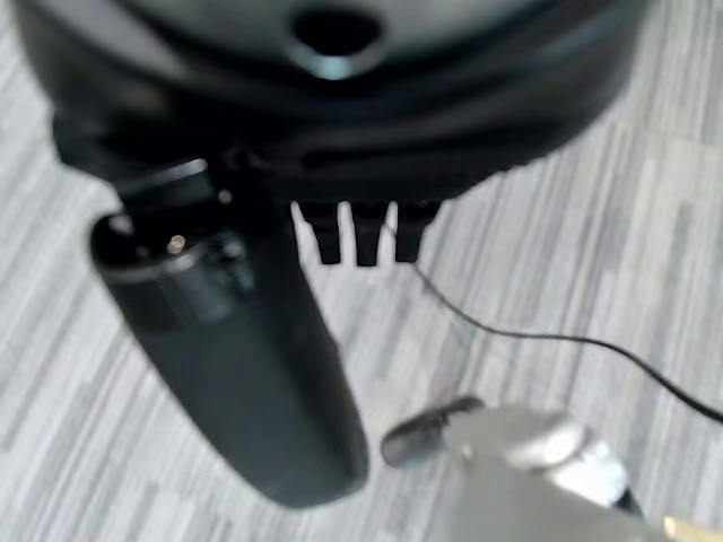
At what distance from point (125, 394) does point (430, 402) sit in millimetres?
606

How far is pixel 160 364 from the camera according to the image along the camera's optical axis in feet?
0.327

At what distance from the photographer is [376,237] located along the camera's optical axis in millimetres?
127

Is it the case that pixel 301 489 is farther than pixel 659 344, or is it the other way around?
pixel 659 344

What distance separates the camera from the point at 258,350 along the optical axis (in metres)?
0.104

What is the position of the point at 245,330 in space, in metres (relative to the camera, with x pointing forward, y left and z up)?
(0.098, 0.033, -0.014)

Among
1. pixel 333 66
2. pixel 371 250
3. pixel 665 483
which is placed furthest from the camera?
pixel 665 483

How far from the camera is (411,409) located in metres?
0.653

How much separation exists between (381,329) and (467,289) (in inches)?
7.63

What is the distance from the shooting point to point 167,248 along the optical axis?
0.265 ft

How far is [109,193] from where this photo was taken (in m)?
0.777

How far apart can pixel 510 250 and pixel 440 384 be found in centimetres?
31.5

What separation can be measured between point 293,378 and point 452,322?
0.604 meters

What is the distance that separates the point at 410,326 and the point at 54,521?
780mm

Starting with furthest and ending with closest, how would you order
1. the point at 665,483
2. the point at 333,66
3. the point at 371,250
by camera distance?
1. the point at 665,483
2. the point at 371,250
3. the point at 333,66

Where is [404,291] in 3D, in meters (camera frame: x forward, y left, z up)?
(0.705, -0.092, -0.019)

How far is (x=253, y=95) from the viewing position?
1.98 inches

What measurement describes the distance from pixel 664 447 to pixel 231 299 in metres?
0.851

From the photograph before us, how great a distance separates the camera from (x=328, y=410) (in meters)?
0.137

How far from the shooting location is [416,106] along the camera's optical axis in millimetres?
50

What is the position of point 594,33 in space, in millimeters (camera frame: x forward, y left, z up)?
(41, -28, 30)

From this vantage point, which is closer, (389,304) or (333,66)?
(333,66)

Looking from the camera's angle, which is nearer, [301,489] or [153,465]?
[301,489]
